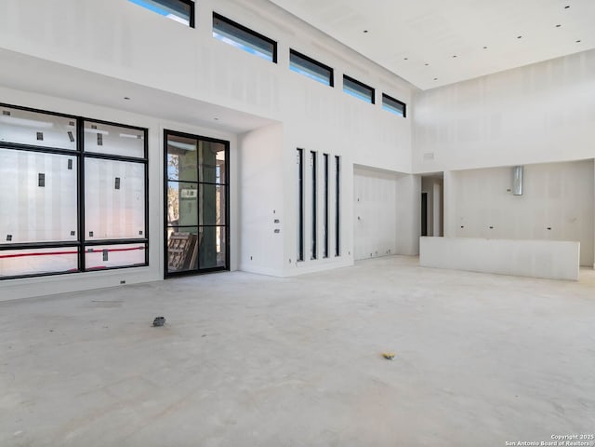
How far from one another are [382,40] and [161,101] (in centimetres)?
492

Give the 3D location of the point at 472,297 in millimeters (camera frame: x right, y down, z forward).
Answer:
(2970, 1253, 5949)

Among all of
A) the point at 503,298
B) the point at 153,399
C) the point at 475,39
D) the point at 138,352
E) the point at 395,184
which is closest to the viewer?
the point at 153,399

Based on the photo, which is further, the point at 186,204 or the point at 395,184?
the point at 395,184

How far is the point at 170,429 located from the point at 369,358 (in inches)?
73.9

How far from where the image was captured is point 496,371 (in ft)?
10.1

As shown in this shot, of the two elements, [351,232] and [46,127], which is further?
[351,232]

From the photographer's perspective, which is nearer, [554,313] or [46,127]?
[554,313]

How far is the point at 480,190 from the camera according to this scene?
11.8m

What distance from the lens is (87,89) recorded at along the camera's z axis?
5867 millimetres

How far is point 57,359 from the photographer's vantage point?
3.32m

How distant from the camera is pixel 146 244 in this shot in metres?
7.39

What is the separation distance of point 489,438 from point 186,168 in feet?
24.4

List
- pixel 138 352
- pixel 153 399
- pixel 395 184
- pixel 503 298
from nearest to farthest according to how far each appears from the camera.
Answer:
1. pixel 153 399
2. pixel 138 352
3. pixel 503 298
4. pixel 395 184

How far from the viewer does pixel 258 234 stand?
855 cm

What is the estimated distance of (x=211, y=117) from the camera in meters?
7.48

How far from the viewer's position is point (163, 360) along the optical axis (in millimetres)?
3291

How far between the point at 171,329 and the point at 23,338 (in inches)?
61.4

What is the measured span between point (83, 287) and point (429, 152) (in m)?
11.0

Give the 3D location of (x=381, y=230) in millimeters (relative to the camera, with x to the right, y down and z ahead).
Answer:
(3008, 249, 12547)

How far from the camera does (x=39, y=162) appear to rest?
617 cm

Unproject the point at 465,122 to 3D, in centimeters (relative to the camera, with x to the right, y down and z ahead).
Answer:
(549, -330, 1148)

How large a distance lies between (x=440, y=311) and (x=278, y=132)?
5146mm
